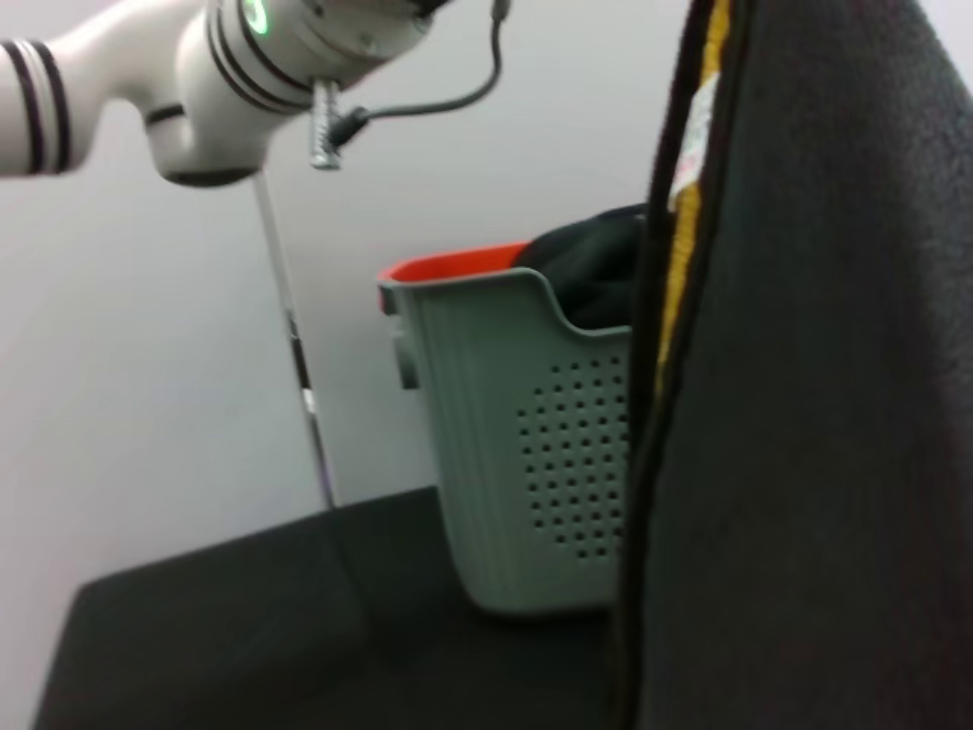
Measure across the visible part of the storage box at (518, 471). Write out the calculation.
Physical size ≈ 18.6 cm
Endpoints: (501, 270), (530, 613)
Apparent size = √((530 - 501)² + (613 - 270)²) = 344 px
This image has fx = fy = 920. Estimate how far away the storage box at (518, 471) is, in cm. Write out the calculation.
Depth = focal length × physical size / apparent size = 920 × 18.6 / 344 = 49.7 cm
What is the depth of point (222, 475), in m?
0.729
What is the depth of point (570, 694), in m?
0.433
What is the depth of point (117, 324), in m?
0.705
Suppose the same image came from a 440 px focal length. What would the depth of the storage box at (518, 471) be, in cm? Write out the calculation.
Depth = focal length × physical size / apparent size = 440 × 18.6 / 344 = 23.8 cm
